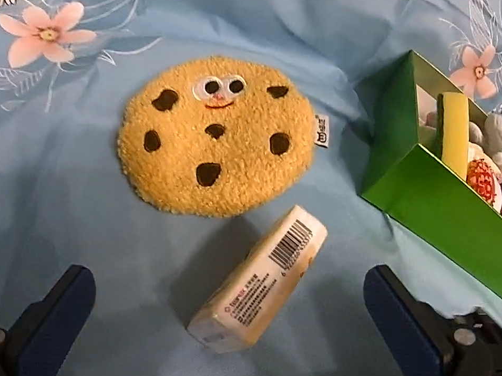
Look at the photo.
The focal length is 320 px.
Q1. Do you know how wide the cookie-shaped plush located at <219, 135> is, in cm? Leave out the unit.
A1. 11.6

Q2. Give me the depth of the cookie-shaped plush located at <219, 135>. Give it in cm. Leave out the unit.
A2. 19.1

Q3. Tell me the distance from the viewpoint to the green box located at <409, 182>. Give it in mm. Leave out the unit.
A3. 218

